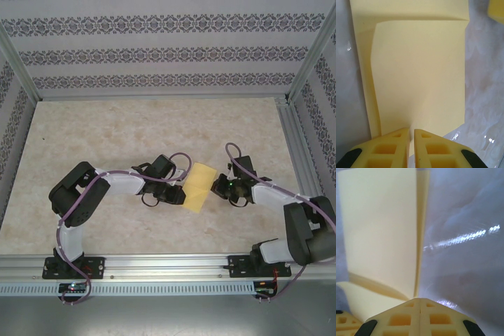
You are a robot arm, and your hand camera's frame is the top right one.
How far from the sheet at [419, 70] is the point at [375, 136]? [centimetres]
5
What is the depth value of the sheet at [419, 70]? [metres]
0.09
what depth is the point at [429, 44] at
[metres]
0.10
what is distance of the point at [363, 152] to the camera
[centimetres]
6
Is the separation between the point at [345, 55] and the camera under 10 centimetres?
yes
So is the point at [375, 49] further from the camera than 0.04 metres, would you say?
yes
